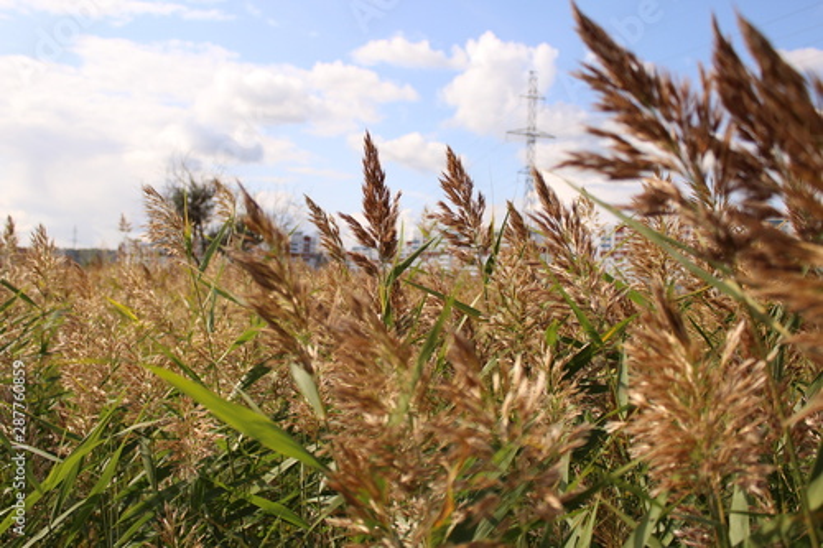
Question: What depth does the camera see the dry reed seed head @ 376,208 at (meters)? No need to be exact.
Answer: 1.40 meters.

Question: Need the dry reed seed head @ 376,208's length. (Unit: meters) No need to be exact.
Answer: 0.22 meters.

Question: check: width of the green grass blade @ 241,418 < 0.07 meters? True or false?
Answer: True.

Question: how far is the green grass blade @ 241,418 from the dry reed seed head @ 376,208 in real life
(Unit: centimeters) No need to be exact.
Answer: 52 centimeters.

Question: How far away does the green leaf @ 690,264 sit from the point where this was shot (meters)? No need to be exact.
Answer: 0.93 meters.

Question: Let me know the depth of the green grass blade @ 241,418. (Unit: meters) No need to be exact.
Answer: 0.99 meters.

